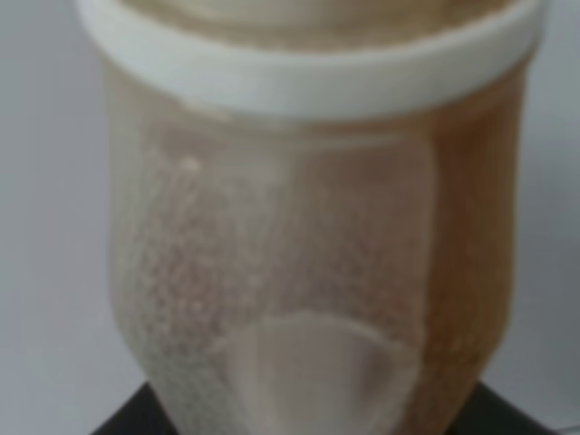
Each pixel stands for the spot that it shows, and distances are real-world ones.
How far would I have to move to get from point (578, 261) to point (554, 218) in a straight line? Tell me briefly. The distance from point (578, 261) to point (554, 218) is 1.8 cm.
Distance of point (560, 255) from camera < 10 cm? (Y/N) N
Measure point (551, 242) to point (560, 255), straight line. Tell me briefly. Between point (551, 242) and point (560, 255), the distance is 0.6 cm.
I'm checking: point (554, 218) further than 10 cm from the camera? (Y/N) Y
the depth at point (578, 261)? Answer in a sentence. From the look of it, point (578, 261) is 20.9 cm from the camera.
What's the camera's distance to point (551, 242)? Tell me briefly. The camera sees point (551, 242) at a depth of 21.1 cm.
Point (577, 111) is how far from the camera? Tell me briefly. The camera depth at point (577, 111) is 20.5 cm.
